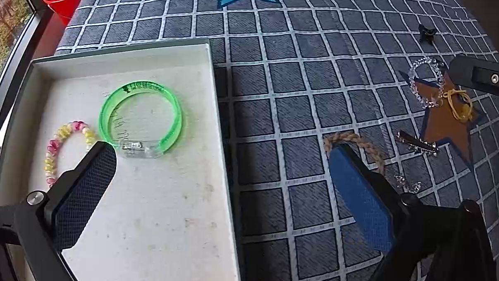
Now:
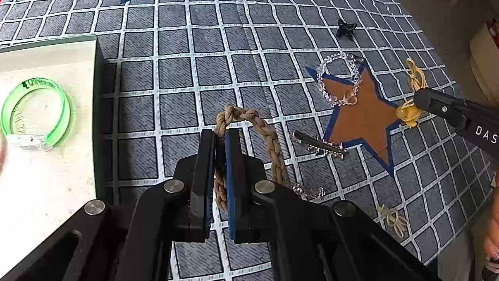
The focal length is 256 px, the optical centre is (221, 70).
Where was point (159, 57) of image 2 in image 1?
[269, 61]
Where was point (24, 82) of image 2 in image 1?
[125, 86]
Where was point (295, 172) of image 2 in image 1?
[400, 170]
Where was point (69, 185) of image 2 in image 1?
[185, 192]
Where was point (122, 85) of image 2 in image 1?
[235, 89]
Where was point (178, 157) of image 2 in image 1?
[299, 159]
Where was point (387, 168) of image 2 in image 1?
[468, 165]
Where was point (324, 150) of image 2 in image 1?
[421, 149]
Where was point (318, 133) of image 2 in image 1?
[415, 133]
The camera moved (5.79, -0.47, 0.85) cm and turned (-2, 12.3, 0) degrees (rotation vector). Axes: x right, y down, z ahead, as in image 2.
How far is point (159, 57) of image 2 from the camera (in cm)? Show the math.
Same point in image 1: (269, 61)
Lens distortion: small
With the camera's turn undone = (269, 61) rotated by (2, -12.3, 0) degrees = (214, 52)
Parallax in x = 214 - 159 = 55 px
Pixels from centre = 214 - 221 = -7 px
Depth = (focal length * move right - pixels from centre * move ahead) / parallax = (256 * 5.79 - (-7) * 0.85) / 55 = (1482.24 - (-5.95)) / 55 = 1488.19 / 55 = 27.1 cm
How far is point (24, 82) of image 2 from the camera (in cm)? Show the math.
Same point in image 1: (125, 86)
Lens distortion: too large to triangulate
Depth by eye ≈ 19.9 cm
